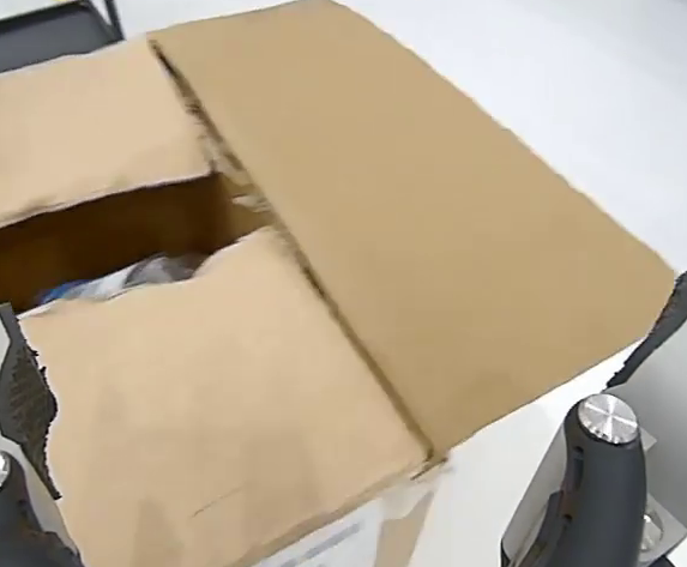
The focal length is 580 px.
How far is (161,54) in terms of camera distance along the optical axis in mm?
332

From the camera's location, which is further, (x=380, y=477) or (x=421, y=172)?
(x=421, y=172)

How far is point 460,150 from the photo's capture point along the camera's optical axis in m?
0.266

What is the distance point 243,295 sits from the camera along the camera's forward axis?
22.1 cm

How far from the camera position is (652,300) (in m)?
0.214

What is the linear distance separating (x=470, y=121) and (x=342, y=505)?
0.189 m

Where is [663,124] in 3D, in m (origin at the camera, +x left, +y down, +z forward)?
(-0.930, -0.466, 1.681)

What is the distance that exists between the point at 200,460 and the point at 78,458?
38 mm

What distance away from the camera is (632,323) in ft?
0.680

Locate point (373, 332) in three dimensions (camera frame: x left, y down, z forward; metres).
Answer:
(-0.007, 0.018, 0.204)

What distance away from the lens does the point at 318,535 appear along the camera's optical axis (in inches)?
6.85

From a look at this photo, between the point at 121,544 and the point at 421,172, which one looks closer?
the point at 121,544

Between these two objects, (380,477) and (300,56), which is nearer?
(380,477)

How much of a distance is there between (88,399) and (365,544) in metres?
0.107

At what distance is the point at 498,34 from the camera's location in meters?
2.012

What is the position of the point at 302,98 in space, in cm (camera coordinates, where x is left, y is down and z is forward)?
(2.6, -9.3, 29.4)

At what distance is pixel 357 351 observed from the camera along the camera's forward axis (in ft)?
0.666

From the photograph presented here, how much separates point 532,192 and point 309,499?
0.509ft

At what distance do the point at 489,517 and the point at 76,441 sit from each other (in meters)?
0.233

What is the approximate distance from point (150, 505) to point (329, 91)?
0.693ft

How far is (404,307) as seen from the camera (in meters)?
0.211
